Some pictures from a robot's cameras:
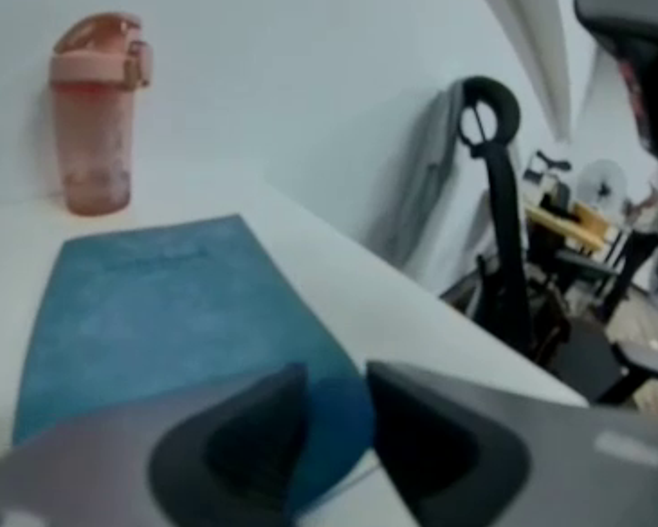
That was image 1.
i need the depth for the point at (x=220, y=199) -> 0.300 m
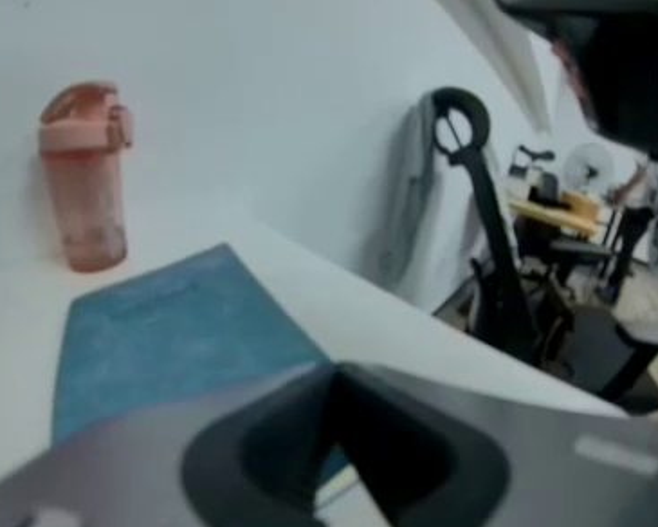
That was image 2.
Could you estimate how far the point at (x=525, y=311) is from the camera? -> 0.551 m
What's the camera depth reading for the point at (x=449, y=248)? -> 1.221 m
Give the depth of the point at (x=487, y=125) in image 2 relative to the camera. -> 0.442 m
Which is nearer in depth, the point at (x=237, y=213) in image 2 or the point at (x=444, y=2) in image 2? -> The point at (x=237, y=213) in image 2
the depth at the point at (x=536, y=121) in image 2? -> 2.128 m
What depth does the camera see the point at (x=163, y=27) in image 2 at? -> 0.215 m
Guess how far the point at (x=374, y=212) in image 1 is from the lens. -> 0.628 m
